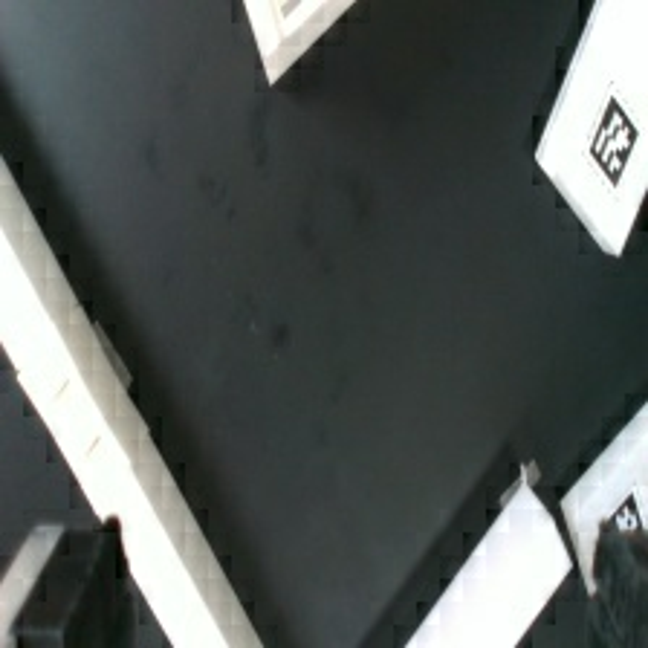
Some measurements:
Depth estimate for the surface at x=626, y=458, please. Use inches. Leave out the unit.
10.4

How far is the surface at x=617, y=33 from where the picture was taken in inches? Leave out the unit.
9.4

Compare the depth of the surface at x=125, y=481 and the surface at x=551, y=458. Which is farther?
surface at x=551, y=458

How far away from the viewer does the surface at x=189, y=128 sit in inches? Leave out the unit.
9.1

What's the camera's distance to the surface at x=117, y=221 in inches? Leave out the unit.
9.2

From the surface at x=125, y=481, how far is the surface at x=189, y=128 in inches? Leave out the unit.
4.0

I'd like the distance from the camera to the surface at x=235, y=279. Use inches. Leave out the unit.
9.5

